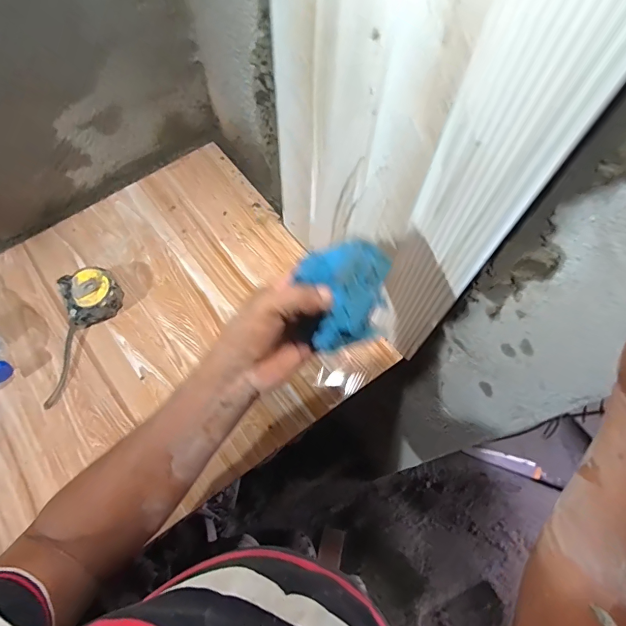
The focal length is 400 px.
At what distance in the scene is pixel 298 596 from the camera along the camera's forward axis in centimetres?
32.7

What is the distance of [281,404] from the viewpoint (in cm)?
55.6

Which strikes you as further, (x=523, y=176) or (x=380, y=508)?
(x=380, y=508)

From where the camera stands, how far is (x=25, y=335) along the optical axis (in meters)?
0.600

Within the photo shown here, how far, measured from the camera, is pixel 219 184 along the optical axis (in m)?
0.743

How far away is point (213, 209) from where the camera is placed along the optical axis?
71.7cm

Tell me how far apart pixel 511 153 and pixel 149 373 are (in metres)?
0.514

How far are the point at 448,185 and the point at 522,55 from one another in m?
0.106

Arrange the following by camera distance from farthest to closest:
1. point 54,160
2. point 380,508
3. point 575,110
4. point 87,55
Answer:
1. point 380,508
2. point 54,160
3. point 87,55
4. point 575,110

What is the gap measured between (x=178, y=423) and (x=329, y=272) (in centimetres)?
18.7

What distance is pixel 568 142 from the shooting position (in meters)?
0.250

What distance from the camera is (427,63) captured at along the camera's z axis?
296mm

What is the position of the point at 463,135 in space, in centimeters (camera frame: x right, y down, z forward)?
(10.4, -12.4, 30.2)

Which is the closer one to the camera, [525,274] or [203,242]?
[525,274]

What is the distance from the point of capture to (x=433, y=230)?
0.386 metres

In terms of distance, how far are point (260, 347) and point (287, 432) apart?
0.827 ft

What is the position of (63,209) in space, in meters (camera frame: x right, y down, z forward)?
(-0.457, -0.188, 0.709)

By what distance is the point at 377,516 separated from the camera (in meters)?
1.315

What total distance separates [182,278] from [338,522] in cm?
108.0

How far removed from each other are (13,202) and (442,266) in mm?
689

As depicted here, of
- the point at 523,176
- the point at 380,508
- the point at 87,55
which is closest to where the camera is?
the point at 523,176

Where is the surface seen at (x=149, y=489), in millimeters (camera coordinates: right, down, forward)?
(-146, 158, 336)

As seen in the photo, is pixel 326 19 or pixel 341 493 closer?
pixel 326 19
